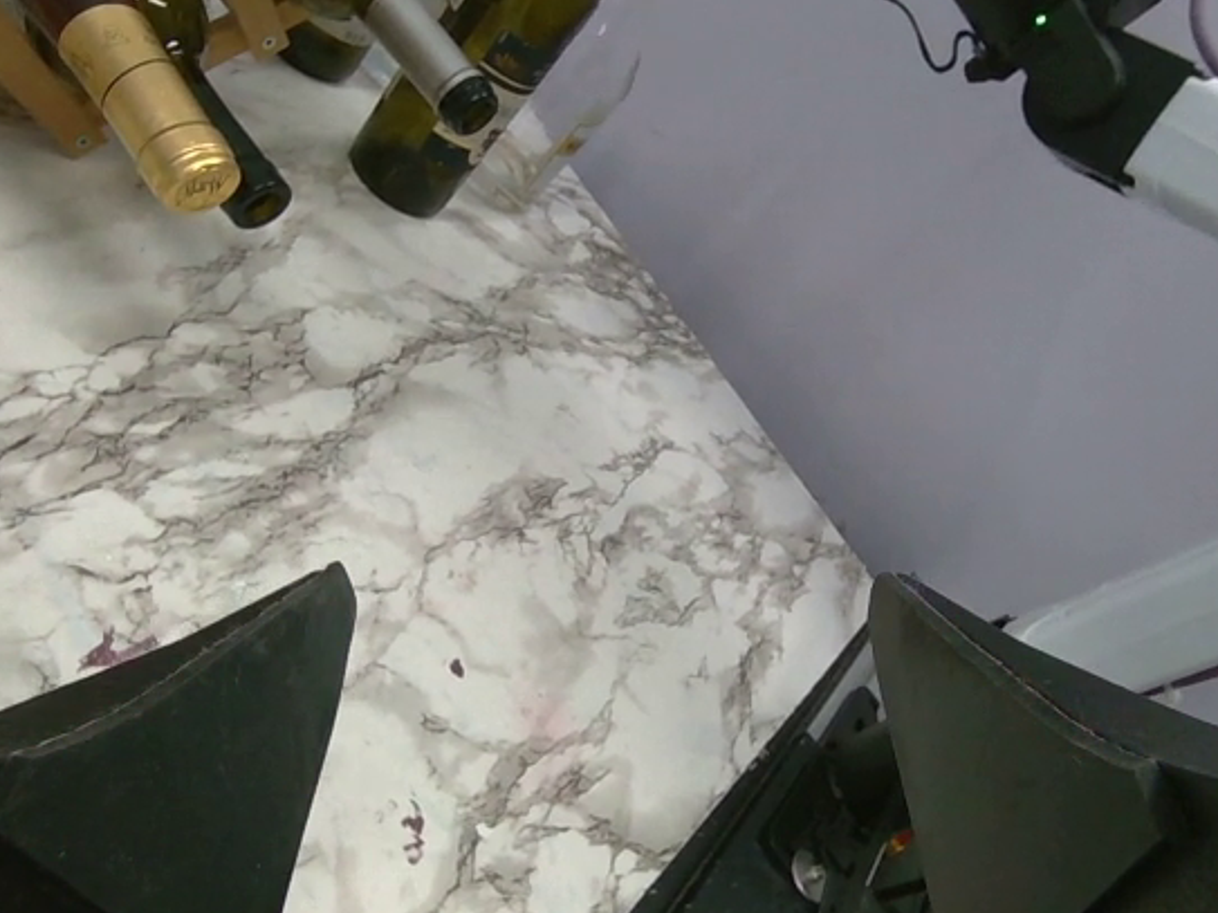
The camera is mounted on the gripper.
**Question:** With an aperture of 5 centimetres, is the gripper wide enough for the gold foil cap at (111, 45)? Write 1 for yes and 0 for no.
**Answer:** 1

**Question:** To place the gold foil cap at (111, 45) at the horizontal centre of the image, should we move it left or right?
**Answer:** right

